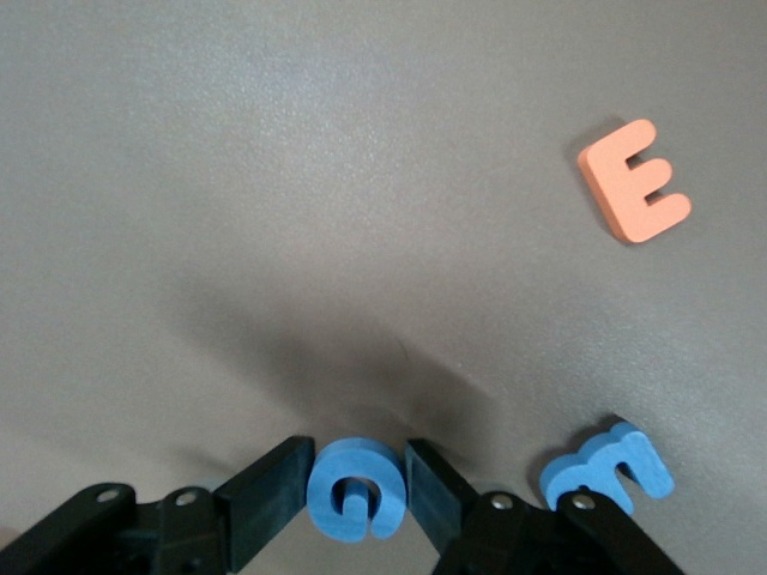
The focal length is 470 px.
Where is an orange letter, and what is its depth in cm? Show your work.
Pixel: (621, 188)
Edges: (610, 134), (659, 232)
Size in pixels = √((659 - 610)² + (232 - 134)²) = 110 px
Physical size ≈ 3.2 cm
Depth = focal length × physical size / size in pixels = 470 × 3.2 / 110 = 13.7 cm
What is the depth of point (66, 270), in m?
0.142
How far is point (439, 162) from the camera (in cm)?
13.8
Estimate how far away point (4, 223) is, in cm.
14.1
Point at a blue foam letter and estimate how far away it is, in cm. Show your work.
Pixel: (352, 460)
Edges: (356, 437), (356, 542)
Size in pixels = 542 - 437 = 105 px
Physical size ≈ 3.2 cm
Depth = focal length × physical size / size in pixels = 470 × 3.2 / 105 = 14.3 cm
